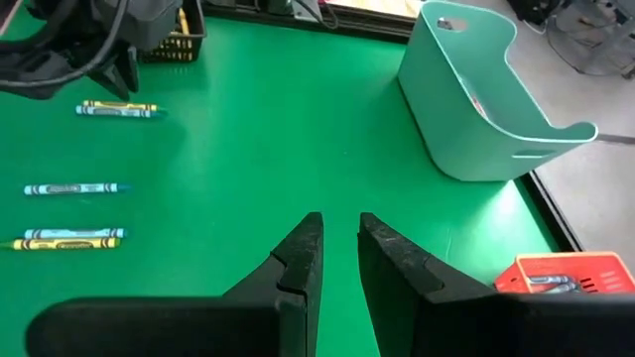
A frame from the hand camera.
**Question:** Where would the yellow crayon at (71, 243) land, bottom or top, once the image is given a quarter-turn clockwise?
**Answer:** top

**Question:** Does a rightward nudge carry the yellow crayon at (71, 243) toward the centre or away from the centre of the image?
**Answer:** toward the centre

